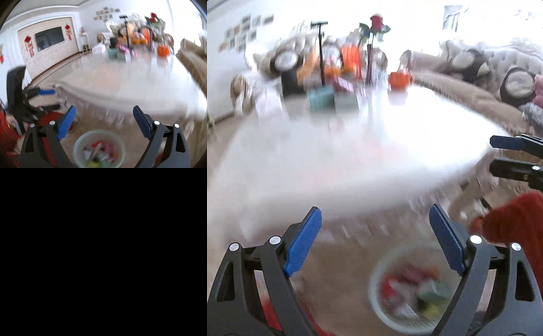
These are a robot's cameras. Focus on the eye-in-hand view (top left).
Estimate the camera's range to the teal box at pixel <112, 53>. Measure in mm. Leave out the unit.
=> 475
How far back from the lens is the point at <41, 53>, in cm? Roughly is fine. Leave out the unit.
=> 202
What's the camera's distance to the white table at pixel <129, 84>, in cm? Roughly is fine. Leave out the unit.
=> 24
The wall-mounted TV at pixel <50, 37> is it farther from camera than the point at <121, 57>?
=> yes
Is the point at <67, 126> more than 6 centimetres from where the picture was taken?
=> yes
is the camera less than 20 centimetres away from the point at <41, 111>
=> yes
